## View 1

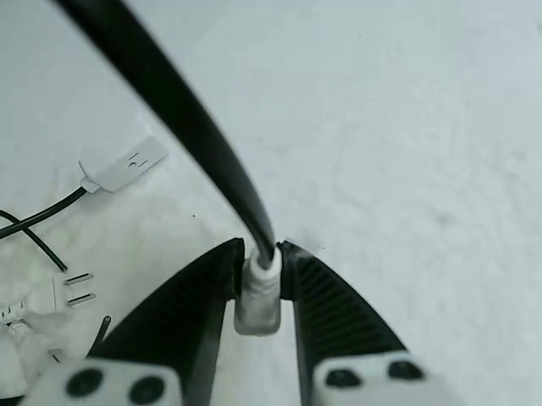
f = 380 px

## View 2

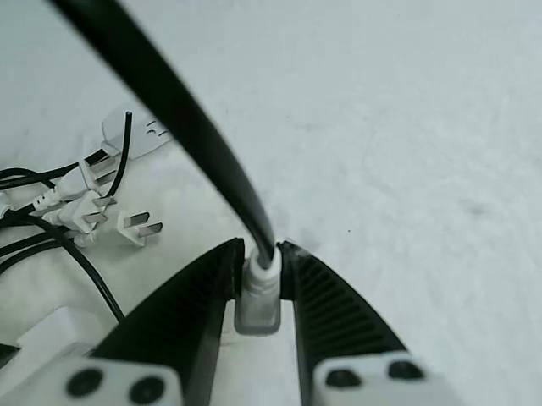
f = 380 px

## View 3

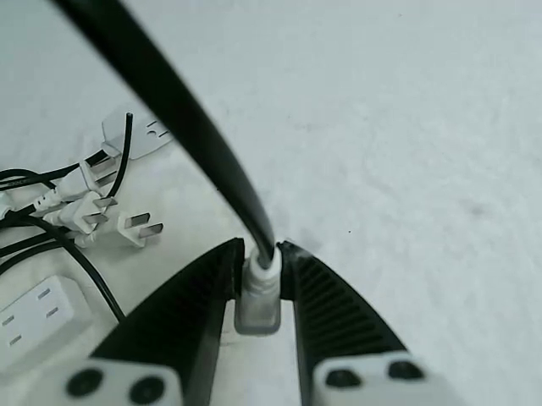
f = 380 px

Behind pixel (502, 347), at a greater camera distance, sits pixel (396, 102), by 6.4 cm.
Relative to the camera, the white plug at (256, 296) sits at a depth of 12.5 cm.
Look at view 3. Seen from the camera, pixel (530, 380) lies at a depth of 16.1 cm.
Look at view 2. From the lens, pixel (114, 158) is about 25.3 cm away.
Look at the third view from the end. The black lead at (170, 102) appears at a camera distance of 6.0 cm.
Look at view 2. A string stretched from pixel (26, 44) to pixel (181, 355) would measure 35.1 cm.
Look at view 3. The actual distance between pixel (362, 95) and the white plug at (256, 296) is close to 16.3 cm.
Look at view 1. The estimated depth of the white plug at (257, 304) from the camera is 12.7 cm.
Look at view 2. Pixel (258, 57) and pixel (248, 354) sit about 19.3 cm from each other.
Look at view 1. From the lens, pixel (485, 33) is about 25.6 cm away.
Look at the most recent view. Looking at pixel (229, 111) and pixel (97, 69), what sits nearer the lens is pixel (229, 111).
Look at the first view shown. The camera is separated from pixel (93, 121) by 28.9 cm.
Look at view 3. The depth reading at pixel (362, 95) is 24.0 cm.
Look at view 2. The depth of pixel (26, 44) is 32.9 cm.
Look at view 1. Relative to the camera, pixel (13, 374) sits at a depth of 21.3 cm.
